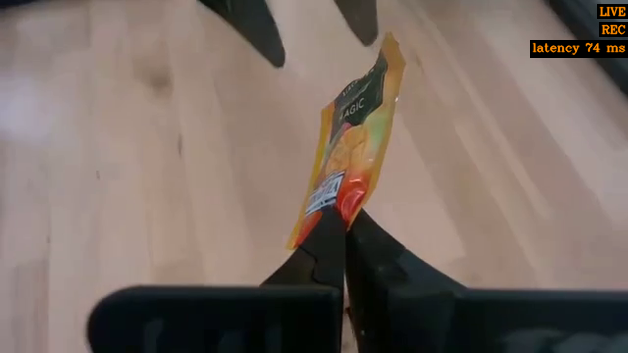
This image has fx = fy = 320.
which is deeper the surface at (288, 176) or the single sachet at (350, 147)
Given the surface at (288, 176) and the single sachet at (350, 147), the farther one from the lens is the surface at (288, 176).
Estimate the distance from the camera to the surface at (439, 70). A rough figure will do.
Seen from the camera, the surface at (439, 70) lies at a depth of 375 mm.
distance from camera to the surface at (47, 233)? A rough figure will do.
The surface at (47, 233) is at a depth of 310 mm.
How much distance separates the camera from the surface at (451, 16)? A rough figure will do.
The image puts the surface at (451, 16) at a depth of 408 mm.
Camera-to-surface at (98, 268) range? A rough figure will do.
The surface at (98, 268) sits 295 mm from the camera.
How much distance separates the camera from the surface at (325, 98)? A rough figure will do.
The camera is separated from the surface at (325, 98) by 363 mm.
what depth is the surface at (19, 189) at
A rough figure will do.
The estimated depth of the surface at (19, 189) from the camera is 329 mm.
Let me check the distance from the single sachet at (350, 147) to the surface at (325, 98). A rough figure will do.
A string stretched from the single sachet at (350, 147) to the surface at (325, 98) would measure 259 mm.
